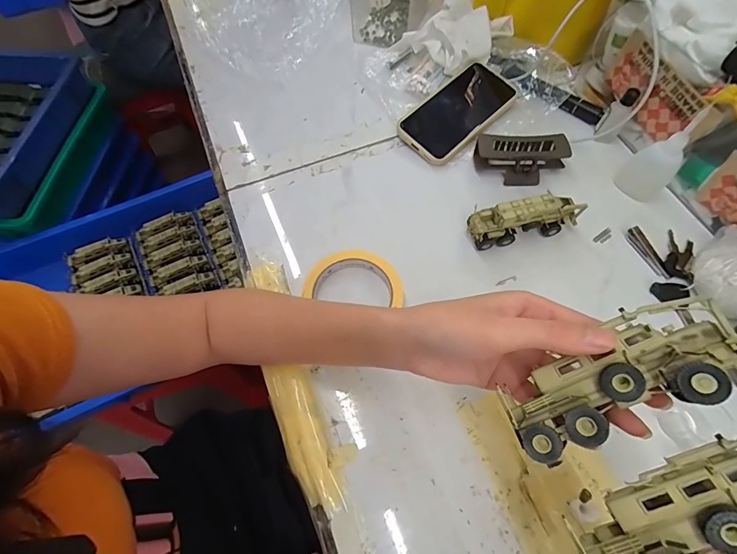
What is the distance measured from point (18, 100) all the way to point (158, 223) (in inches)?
15.50

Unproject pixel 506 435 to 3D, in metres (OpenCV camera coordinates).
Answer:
(0.120, 0.138, 0.321)

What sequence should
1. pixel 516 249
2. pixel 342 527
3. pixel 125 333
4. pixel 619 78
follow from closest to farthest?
pixel 125 333 < pixel 342 527 < pixel 516 249 < pixel 619 78

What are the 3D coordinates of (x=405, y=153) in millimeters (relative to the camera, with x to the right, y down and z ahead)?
(46, -155, 467)

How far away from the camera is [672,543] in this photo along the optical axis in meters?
0.16

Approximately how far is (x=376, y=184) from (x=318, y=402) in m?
0.26

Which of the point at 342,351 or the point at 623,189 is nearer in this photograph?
the point at 342,351

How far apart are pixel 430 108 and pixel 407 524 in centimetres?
45.0

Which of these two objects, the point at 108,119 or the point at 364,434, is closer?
the point at 364,434

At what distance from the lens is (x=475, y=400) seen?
1.099ft

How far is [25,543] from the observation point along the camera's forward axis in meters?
0.15

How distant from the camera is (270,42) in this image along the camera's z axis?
1.794ft

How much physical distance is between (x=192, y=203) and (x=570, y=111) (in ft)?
2.18

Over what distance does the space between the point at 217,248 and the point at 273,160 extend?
0.30m

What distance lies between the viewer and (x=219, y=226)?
711 mm

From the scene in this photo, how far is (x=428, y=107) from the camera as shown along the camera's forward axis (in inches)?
18.62

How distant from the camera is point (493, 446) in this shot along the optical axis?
1.045 feet

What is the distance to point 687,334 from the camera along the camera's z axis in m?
0.18

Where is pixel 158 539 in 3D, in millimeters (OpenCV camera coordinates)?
(-178, 221, 306)

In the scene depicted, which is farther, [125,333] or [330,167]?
[330,167]

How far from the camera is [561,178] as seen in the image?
1.447ft

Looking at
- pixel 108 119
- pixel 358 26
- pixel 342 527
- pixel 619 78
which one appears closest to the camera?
pixel 342 527

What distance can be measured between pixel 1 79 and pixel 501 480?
111.8 cm
